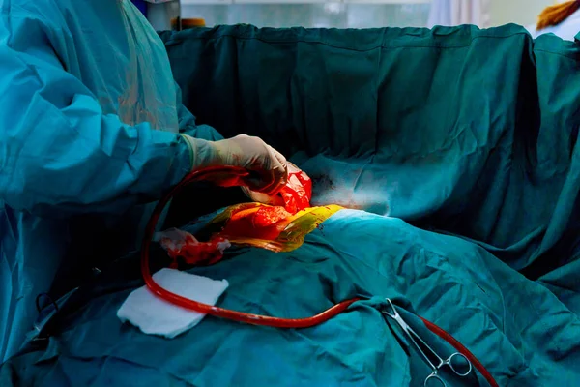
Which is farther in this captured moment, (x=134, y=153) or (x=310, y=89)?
(x=310, y=89)

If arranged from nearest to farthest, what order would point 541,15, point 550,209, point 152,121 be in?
point 152,121, point 550,209, point 541,15

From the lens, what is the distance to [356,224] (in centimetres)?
121

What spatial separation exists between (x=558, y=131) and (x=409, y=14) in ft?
4.10

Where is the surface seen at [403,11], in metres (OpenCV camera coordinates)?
(0.53, -0.85, 2.37)

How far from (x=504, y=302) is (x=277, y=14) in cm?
172

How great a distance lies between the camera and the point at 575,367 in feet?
3.48

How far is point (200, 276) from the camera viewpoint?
883mm

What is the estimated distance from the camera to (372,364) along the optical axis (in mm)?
756

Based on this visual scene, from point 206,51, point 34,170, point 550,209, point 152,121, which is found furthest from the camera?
point 206,51

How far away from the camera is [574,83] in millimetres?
1317

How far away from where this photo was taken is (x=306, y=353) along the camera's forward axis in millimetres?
766

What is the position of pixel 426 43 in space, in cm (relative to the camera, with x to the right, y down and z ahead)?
(40, -44, 148)

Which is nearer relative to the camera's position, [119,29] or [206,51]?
[119,29]

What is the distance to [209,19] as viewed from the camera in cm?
238

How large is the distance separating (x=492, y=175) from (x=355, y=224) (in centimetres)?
50

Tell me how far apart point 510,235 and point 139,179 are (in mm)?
1083

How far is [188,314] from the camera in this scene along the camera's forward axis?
2.59 feet

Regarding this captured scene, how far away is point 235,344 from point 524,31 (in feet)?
3.80

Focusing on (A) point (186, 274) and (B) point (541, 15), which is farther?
(B) point (541, 15)

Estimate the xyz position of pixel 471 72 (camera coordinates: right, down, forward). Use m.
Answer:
(0.51, -0.34, 1.43)

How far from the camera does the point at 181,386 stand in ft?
2.32

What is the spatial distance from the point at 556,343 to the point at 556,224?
1.17 ft
